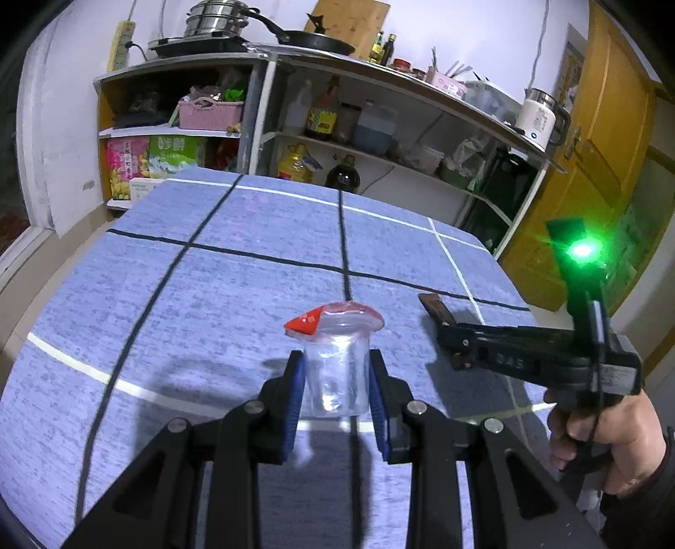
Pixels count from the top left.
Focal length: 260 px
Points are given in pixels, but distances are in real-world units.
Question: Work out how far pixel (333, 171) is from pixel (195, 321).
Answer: 106 centimeters

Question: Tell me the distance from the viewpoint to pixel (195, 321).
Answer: 17 centimeters

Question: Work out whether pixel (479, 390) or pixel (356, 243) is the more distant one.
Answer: pixel (356, 243)

